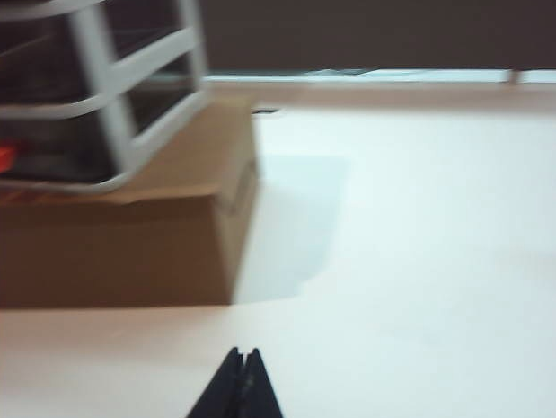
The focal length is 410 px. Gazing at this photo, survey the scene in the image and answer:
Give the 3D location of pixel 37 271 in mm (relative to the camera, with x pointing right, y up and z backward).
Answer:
(-165, -43, -285)

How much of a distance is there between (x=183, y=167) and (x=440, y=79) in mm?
498

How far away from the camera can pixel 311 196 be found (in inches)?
15.46

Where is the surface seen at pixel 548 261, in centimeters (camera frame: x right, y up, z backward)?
(19.5, -3.8, -29.3)

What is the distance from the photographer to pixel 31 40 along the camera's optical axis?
19.9 centimetres

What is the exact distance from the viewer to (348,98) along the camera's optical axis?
59.8 cm

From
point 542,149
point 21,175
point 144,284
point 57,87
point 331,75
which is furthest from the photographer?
point 331,75

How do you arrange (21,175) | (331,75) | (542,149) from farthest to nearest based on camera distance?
(331,75), (542,149), (21,175)

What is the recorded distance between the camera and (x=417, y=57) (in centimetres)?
59.4

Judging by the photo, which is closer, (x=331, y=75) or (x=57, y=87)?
(x=57, y=87)

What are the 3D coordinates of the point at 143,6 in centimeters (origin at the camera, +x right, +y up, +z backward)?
(-9.2, 13.7, -28.0)

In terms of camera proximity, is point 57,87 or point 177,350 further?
point 177,350

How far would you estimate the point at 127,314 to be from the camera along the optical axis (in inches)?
11.43

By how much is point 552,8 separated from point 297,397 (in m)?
0.564

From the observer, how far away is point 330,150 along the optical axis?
467mm

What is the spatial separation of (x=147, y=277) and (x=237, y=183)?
8.8 cm

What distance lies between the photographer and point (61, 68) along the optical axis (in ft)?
0.678

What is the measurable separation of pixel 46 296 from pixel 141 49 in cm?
18.6

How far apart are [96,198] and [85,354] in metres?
0.103

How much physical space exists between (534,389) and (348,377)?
0.099 meters

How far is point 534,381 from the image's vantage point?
0.723 feet

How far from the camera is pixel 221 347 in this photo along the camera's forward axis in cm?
25.9
